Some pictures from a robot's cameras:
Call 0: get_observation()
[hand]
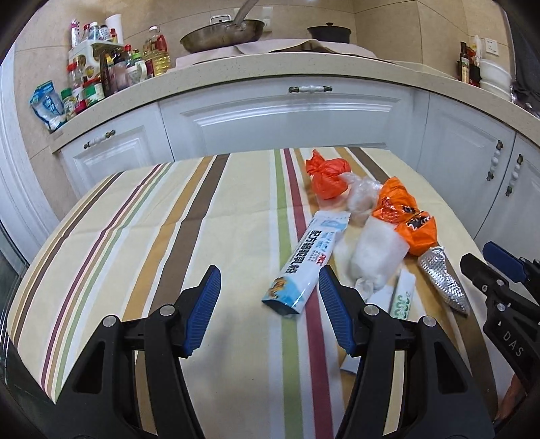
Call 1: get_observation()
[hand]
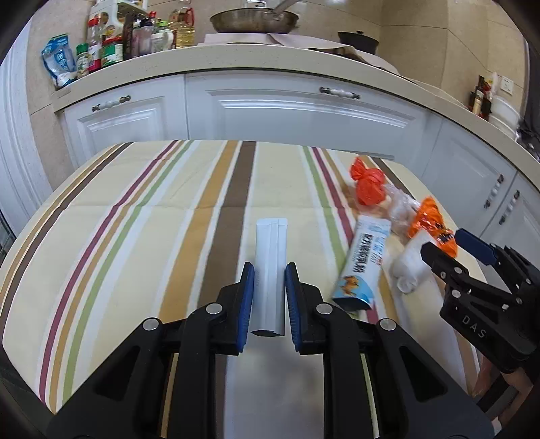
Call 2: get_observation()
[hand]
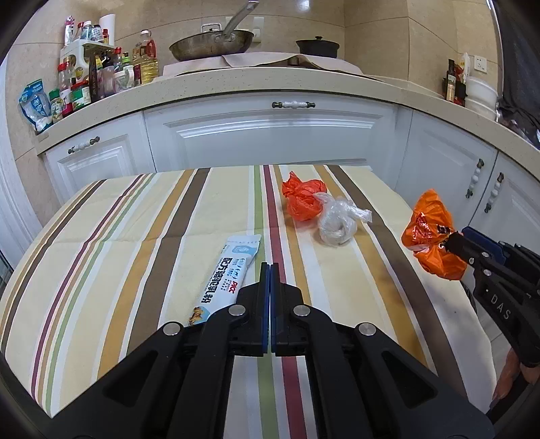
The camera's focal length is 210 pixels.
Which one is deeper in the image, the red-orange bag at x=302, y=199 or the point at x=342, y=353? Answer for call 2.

The red-orange bag at x=302, y=199 is the farther one.

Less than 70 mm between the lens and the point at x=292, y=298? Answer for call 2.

No.

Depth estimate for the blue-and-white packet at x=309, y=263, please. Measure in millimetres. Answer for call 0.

About 167 mm.

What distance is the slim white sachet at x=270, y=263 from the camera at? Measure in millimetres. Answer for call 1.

The camera is 127 mm from the slim white sachet at x=270, y=263.

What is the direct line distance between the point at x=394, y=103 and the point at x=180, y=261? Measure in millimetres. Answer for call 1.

They're about 694 mm apart.

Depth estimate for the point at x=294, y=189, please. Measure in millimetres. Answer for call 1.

I'd say 292 mm.

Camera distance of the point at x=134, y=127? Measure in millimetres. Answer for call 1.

It's 412 mm away.

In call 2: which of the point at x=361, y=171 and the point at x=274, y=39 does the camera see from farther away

My answer is the point at x=274, y=39.

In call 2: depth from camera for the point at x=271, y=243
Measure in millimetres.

Its depth is about 253 mm.

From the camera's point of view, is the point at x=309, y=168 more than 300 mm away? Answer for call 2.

Yes.

